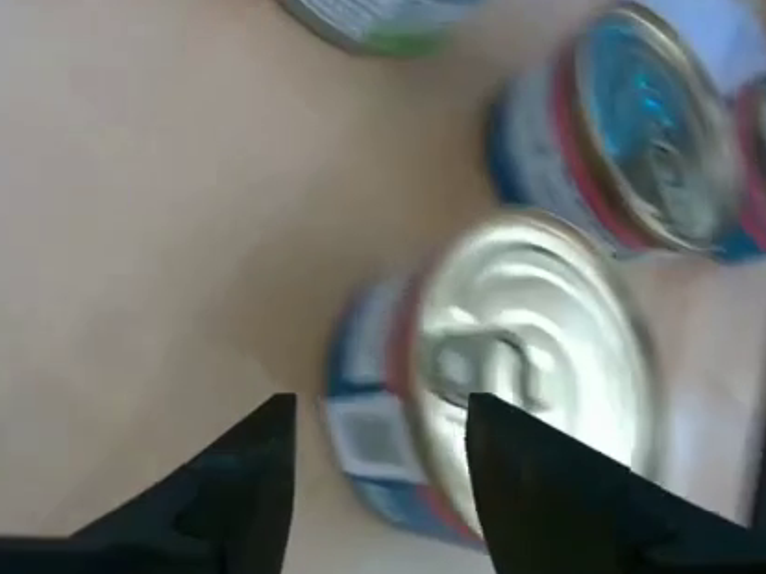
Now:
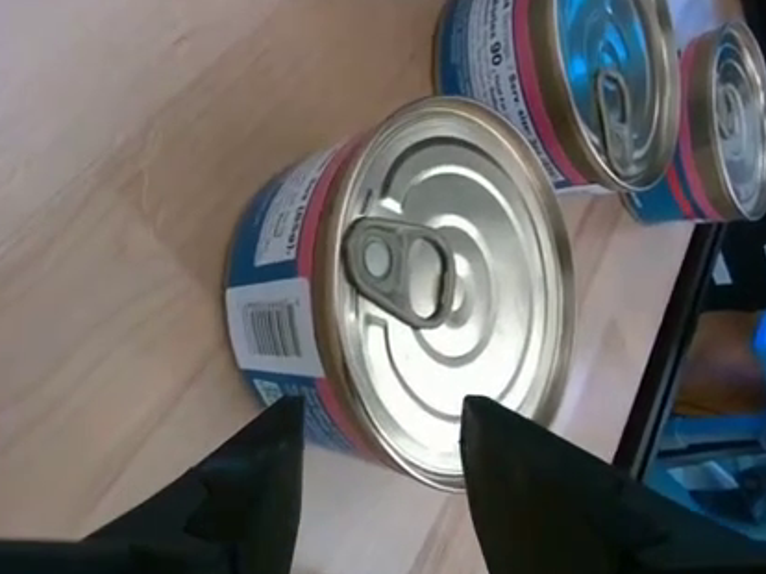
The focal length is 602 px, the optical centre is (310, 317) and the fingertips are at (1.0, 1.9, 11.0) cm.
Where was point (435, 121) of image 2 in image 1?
[496, 233]
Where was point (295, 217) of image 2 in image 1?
[379, 338]
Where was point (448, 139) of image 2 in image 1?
[511, 246]
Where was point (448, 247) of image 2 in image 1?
[524, 344]
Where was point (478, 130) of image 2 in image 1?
[538, 232]
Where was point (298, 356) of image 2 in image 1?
[399, 463]
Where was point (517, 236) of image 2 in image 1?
[591, 320]
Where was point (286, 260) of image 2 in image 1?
[377, 376]
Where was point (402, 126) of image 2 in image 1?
[465, 245]
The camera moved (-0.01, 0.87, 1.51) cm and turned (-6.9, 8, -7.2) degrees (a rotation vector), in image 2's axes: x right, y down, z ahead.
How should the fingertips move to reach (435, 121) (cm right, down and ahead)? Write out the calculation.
Same point in image 1: (496, 233)
Lens distortion: small
Without the rotation = (496, 233) rotated by (6.9, -8, 7.2) degrees = (424, 180)
Parallax in y = 180 − 121 = 59 px
Pixels from centre = 180 − 317 = -137 px
Depth = (focal length × move down − pixels from centre × move ahead) / parallax = (602 × 0.87 − (-137) × 1.51) / 59 = (523.74 − (-206.87)) / 59 = 730.61 / 59 = 12.4 cm
Right of the camera = (x − centre x) × depth / focal length = (435 − 310) × 12.4 / 602 = 2.6 cm
Down from the camera = (y − centre y) × depth / focal length = (121 − 317) × 12.4 / 602 = -4.0 cm
Offset = (right, down, depth) − fingertips = (2.6, -4.0, 12.4) − (1.0, 1.9, 11.0) = (1.6, -5.9, 1.4) cm
Between the fingers? no
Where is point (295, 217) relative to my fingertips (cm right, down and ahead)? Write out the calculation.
Same point in image 1: (379, 338)
Lens distortion: small
Without the rotation = (379, 338) rotated by (6.9, -8, 7.2) degrees = (296, 269)
Parallax in y = 269 − 217 = 52 px
Pixels from centre = 269 − 317 = -48 px
Depth = (focal length × move down − pixels from centre × move ahead) / parallax = (602 × 0.87 − (-48) × 1.51) / 52 = (523.74 − (-72.48)) / 52 = 596.22 / 52 = 11.5 cm
Right of the camera = (x − centre x) × depth / focal length = (295 − 310) × 11.5 / 602 = -0.3 cm
Down from the camera = (y − centre y) × depth / focal length = (217 − 317) × 11.5 / 602 = -1.9 cm
Offset = (right, down, depth) − fingertips = (-0.3, -1.9, 11.5) − (1.0, 1.9, 11.0) = (-1.3, -3.8, 0.5) cm
Between the fingers? no
